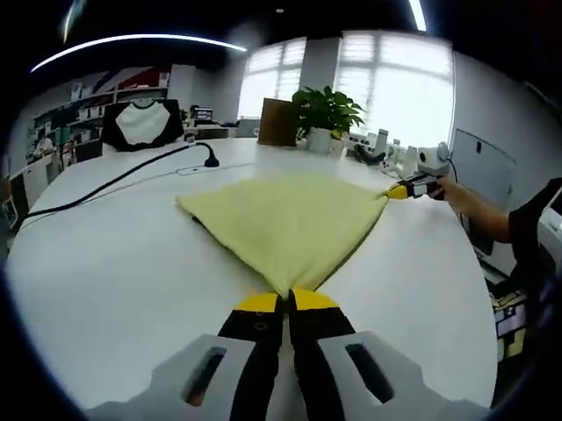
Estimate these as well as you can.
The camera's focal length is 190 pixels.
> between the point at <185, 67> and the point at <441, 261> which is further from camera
The point at <185, 67> is further.
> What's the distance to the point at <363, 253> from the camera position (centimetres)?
Close to 18.7 cm.
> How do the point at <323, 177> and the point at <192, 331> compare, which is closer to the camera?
the point at <192, 331>
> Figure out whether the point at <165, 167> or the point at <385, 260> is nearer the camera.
Closer: the point at <385, 260>
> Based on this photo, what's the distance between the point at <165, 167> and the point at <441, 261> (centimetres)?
Estimated: 57.2 cm.
